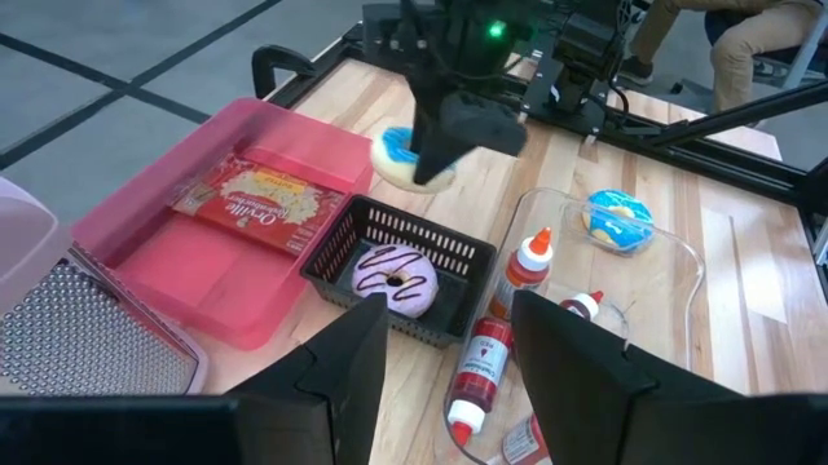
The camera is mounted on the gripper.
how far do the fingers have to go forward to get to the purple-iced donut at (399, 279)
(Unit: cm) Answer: About 27 cm
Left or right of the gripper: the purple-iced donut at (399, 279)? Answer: Left
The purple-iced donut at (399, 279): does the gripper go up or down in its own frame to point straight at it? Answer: Down
